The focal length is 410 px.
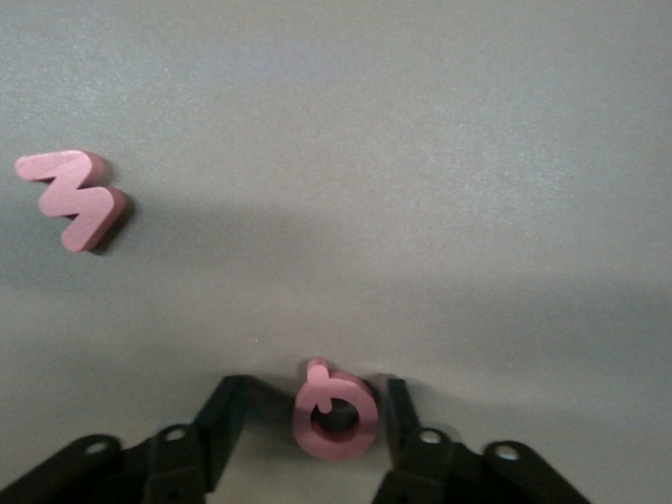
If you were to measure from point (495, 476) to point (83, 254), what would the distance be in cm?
15.0

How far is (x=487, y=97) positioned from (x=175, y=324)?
0.14m

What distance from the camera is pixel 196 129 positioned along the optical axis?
142 mm

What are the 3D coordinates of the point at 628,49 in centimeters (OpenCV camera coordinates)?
(10.2, -7.3, 14.3)

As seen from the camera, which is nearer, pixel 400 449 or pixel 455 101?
pixel 400 449

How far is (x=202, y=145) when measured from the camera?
0.14m

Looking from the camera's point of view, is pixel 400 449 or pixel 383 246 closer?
pixel 400 449

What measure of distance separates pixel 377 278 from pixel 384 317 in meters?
0.01

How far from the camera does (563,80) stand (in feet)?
0.47

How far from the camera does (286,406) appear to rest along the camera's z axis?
156 millimetres

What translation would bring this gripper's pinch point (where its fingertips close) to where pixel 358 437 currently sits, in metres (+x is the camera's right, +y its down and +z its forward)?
(0.017, 0.004, -0.015)

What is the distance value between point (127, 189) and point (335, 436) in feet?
0.39

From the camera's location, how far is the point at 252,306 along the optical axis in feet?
0.49

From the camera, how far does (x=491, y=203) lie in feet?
0.49

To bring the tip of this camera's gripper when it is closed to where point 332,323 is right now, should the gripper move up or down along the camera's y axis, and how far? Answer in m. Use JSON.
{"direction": "up", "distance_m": 0.037}

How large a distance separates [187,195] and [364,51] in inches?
3.15

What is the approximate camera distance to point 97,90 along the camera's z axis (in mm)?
139

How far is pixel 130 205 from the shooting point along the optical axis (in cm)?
14.4

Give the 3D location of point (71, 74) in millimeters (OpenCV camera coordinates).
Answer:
(-91, -62, 138)

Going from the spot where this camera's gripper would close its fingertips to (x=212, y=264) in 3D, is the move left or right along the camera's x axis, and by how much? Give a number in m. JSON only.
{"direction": "left", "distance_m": 0.036}

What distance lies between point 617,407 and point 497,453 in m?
0.09

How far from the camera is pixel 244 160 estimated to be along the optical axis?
0.14 m

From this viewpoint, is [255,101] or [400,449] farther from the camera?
[255,101]

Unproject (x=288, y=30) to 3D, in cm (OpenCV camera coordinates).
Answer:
(-1.7, -7.7, 13.8)

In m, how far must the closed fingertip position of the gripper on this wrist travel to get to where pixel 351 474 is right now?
0.03
